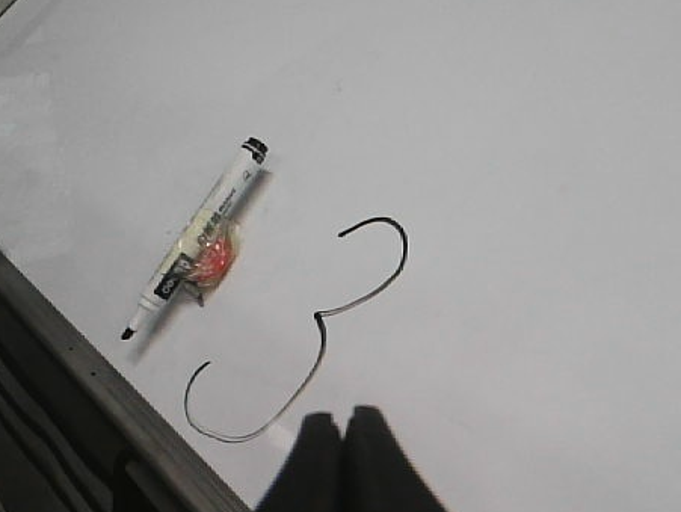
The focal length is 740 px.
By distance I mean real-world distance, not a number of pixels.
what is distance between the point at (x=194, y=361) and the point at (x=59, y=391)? 5.1 in
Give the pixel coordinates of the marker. (x=191, y=254)
